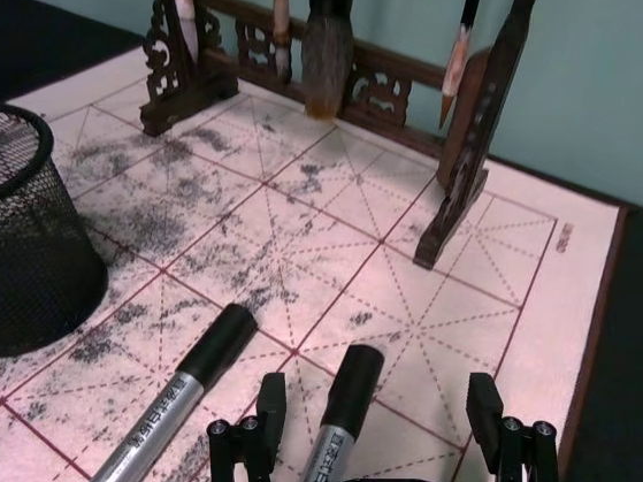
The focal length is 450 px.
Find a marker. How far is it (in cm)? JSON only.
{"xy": [227, 336], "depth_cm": 23.7}
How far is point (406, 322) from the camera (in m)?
0.270
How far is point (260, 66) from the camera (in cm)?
34.4
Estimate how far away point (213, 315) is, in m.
0.263
